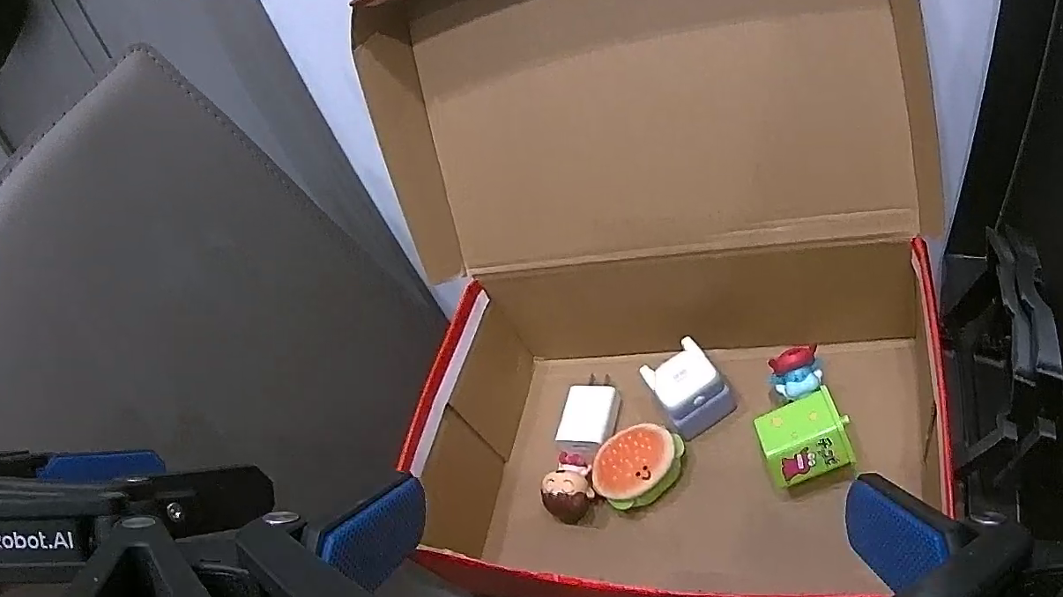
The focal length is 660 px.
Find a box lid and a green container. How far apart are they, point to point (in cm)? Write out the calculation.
Box lid: pixel (695, 62), depth ≈ 36.3 cm
Green container: pixel (802, 436), depth ≈ 38.1 cm
Difference across the image ≈ 22.9 cm
Depth difference = 38.1 - 36.3 = 1.8 cm
Distance = √(difference across the image² + depth difference²) = √(22.9² + 1.8²) = 23.0 cm
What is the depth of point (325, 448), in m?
0.401
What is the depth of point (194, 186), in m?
0.345
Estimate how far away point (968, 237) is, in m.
0.454
